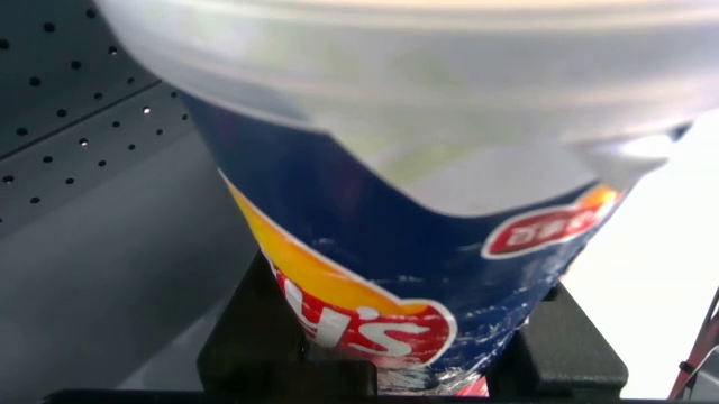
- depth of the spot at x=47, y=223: 27.2 centimetres
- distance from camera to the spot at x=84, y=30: 23.1 centimetres
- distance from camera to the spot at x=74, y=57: 23.5 centimetres
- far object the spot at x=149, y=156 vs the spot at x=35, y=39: the spot at x=149, y=156
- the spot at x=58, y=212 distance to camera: 27.8 centimetres
